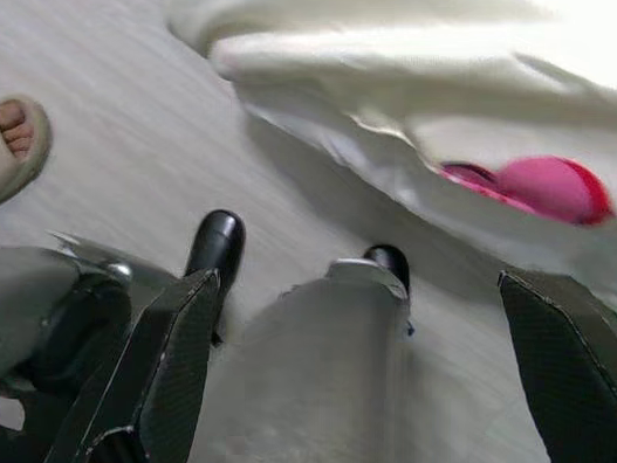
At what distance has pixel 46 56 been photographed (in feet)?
2.22

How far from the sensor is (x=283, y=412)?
0.15 m

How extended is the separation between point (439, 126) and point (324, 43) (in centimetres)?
6.2

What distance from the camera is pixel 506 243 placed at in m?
0.25

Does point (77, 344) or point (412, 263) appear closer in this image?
point (77, 344)

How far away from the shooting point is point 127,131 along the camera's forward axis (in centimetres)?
65.9

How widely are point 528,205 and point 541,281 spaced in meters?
0.11

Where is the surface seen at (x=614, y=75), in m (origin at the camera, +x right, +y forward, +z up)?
(0.096, 0.145, 0.049)

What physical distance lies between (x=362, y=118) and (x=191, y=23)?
0.11m

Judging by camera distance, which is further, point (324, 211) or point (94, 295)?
point (324, 211)

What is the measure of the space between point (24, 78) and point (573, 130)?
74.2 centimetres

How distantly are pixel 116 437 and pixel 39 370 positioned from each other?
28.8cm

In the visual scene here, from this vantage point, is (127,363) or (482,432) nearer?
(127,363)

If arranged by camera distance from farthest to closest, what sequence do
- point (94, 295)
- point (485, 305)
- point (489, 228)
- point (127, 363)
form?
point (485, 305) → point (94, 295) → point (489, 228) → point (127, 363)

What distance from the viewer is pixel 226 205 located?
2.109 feet

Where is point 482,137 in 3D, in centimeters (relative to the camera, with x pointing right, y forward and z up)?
(7.1, 19.1, 3.8)

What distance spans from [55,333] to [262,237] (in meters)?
0.34

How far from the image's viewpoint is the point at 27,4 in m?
0.68

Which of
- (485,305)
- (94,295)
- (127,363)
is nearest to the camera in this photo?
(127,363)

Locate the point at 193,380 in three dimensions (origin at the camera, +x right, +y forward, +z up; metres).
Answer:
(-0.022, 0.090, -0.028)

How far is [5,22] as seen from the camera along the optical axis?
27.02 inches

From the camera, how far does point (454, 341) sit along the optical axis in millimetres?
612

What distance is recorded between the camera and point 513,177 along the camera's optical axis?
18.6 centimetres
